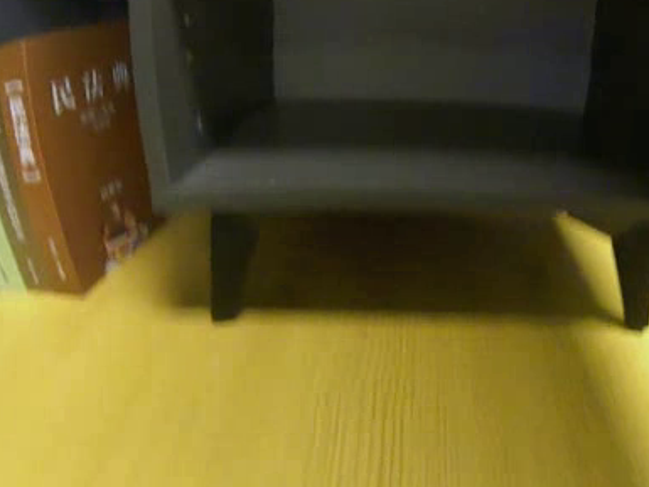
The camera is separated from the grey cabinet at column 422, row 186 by 337mm.
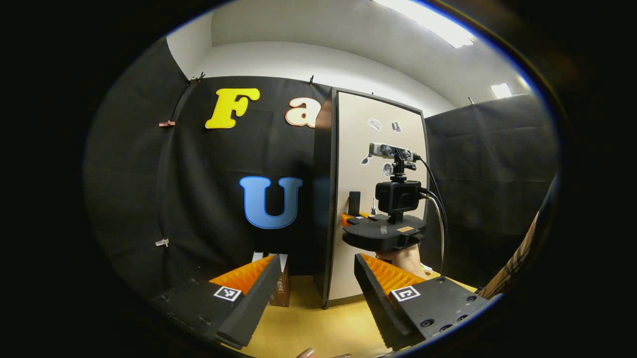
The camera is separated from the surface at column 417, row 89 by 1407mm.
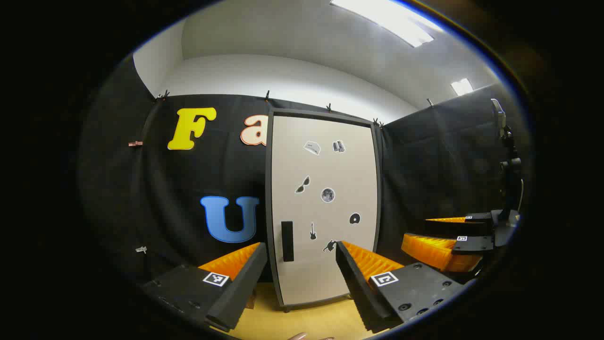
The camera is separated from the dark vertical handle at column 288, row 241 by 368mm.
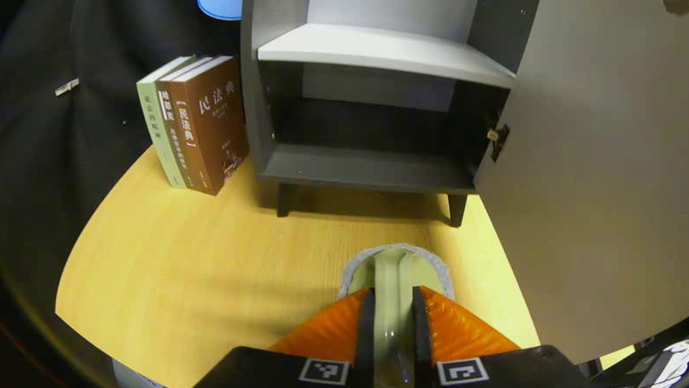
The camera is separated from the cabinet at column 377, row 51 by 314mm.
